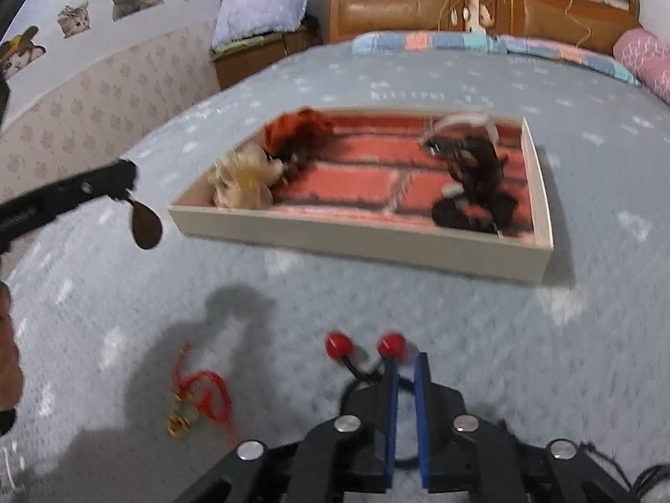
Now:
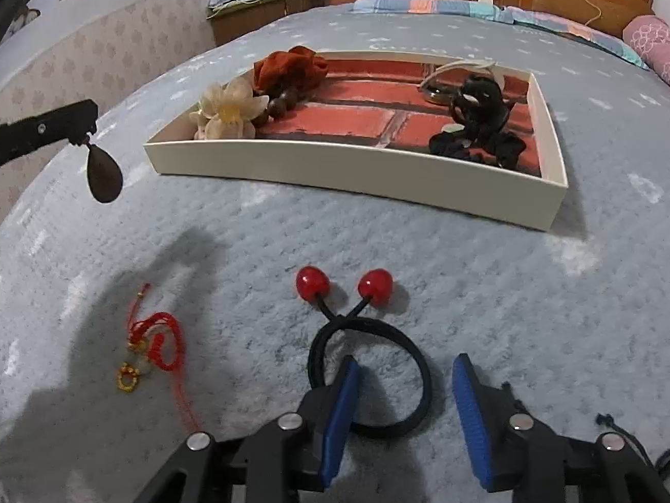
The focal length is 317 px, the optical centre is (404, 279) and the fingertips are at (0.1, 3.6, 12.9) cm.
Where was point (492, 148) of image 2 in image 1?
[488, 206]
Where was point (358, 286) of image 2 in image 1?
[376, 346]
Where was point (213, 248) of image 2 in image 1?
[245, 312]
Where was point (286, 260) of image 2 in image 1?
[314, 325]
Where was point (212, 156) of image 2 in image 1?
[235, 224]
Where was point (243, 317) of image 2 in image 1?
[281, 375]
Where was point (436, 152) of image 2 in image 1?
[437, 219]
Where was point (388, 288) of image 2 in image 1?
[402, 347]
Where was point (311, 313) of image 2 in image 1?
[339, 370]
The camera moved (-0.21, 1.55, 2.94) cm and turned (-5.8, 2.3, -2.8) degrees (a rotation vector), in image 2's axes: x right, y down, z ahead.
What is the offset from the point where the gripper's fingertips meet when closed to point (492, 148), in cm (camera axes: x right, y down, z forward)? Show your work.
Same point in image 1: (488, 206)
Lens distortion: too large to triangulate
Depth by eye ≈ 21.0 cm
Right of the camera ≈ 6.4 cm
Down from the camera ≈ -9.6 cm
Offset = (right, down, depth) - fingertips = (6.4, -9.6, 21.0) - (0.1, 3.6, 12.9) = (6.3, -13.2, 8.1) cm
Is that point where the fingertips would close? no
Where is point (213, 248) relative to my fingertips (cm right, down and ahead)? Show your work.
Same point in image 1: (245, 312)
Lens distortion: too large to triangulate
Depth by eye ≈ 16.1 cm
Right of the camera ≈ -11.3 cm
Down from the camera ≈ -1.9 cm
Offset = (right, down, depth) - fingertips = (-11.3, -1.9, 16.1) - (0.1, 3.6, 12.9) = (-11.4, -5.5, 3.2) cm
Is that point where the fingertips would close? no
